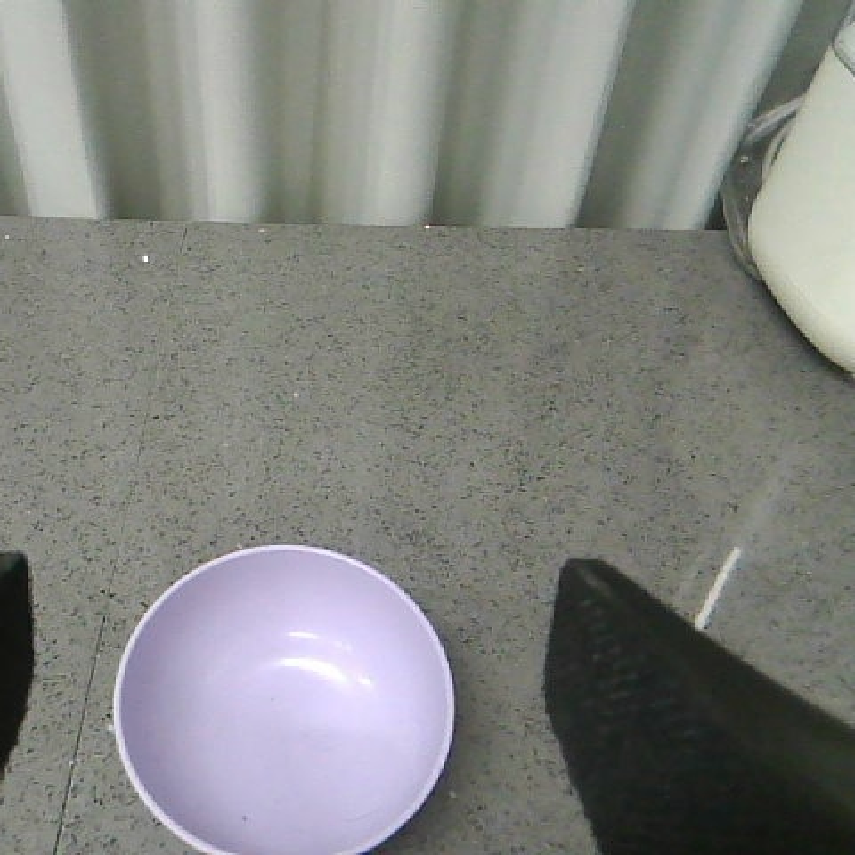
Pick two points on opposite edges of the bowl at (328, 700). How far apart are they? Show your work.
Actual span ~ 13.2 cm
Endpoints: (114, 700), (453, 700)
Span in the image = 453 - 114 = 339 px
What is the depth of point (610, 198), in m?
0.72
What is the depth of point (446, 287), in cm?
63.8
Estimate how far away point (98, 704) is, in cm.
40.7
